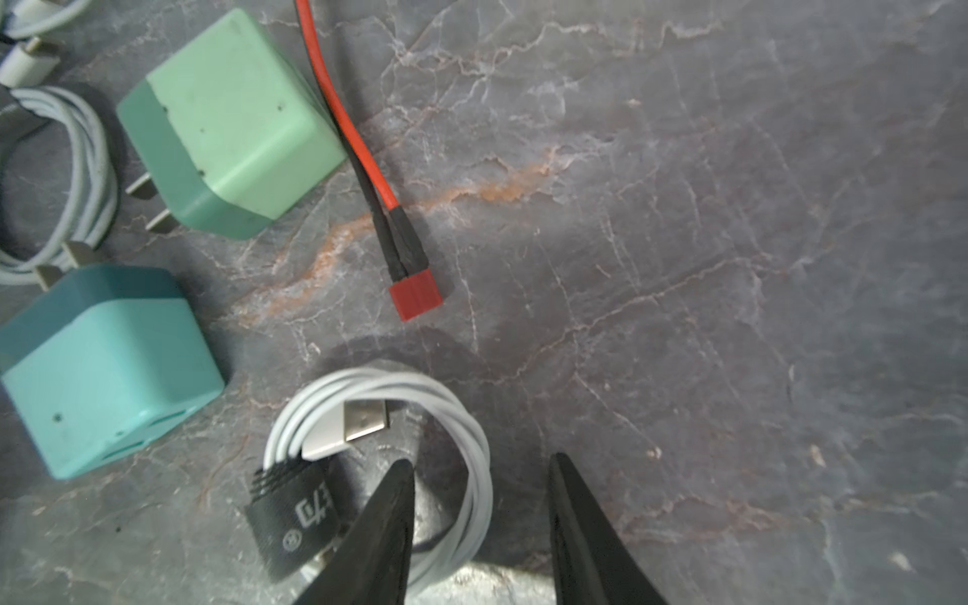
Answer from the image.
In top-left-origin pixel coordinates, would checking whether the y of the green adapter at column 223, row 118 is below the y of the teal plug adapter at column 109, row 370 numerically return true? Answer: Yes.
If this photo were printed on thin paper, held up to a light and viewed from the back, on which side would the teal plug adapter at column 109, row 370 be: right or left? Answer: Right.
